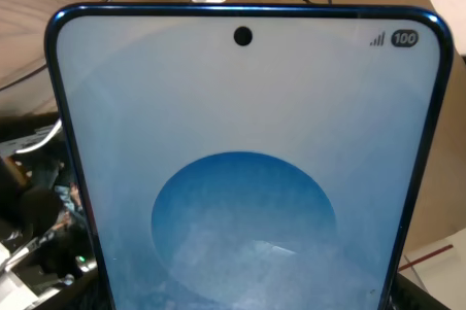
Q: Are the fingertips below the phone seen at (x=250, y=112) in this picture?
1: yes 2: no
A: 1
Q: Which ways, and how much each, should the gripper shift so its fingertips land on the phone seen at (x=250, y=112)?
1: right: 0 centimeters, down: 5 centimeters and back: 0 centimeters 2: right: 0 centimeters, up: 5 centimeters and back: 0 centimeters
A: 2
